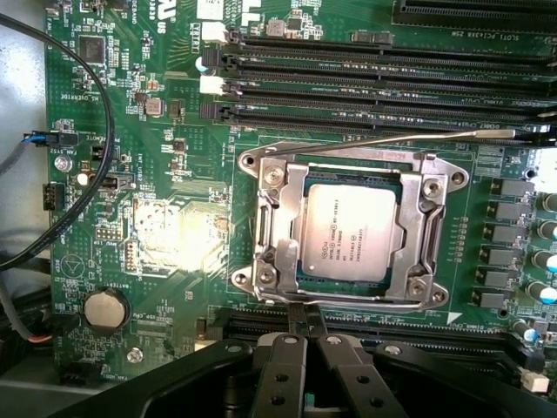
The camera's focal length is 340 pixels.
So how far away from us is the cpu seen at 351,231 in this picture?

15.1 cm

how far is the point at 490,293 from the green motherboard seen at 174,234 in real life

14.9 cm

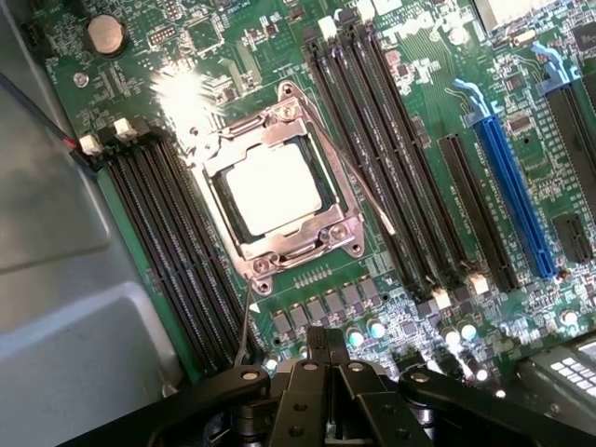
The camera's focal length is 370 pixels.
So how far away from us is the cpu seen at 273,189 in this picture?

19.4 cm

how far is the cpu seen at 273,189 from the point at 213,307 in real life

7.4 cm

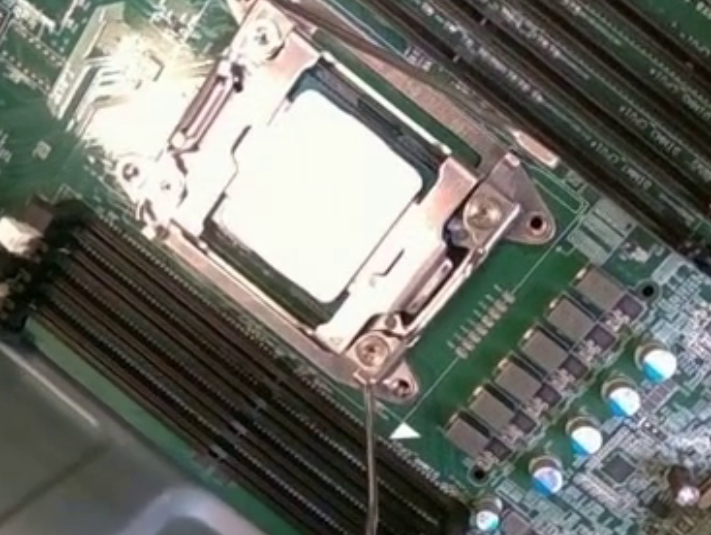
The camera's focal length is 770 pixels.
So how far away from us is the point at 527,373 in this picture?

19.3 cm

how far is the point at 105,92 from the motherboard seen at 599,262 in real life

13.8 cm

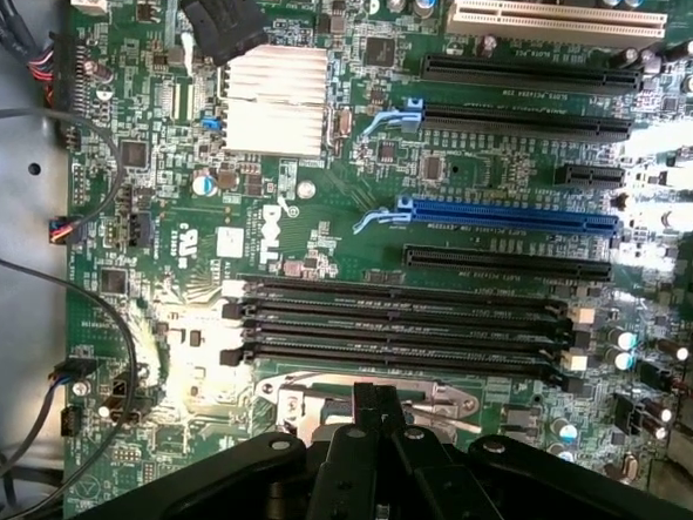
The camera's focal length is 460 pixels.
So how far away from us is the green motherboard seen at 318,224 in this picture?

20.6 cm

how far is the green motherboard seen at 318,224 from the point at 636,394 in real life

16.8 cm

